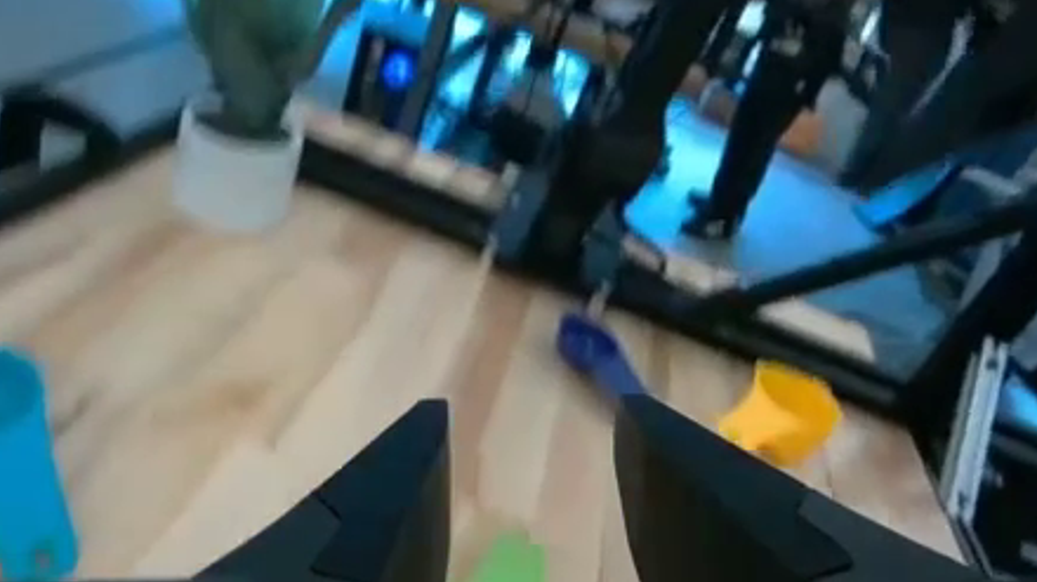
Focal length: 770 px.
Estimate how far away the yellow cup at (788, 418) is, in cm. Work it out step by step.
Physical size ≈ 6.9 cm
Edges: (747, 391), (824, 442)
Size in the image = √((824 − 747)² + (442 − 391)²) = 92 px
Distance from the camera = focal length × physical size ÷ size in the image = 770 × 6.9 ÷ 92 = 57.8 cm
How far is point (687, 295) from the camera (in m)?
0.740
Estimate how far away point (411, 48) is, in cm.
247.8
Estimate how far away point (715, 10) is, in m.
0.558
